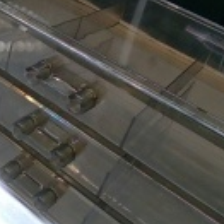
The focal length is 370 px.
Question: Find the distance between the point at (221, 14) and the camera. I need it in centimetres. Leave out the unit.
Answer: 170.8

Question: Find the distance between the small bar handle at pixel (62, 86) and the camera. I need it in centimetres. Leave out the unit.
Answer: 17.5

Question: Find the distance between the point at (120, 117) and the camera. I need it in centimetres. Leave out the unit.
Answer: 16.7

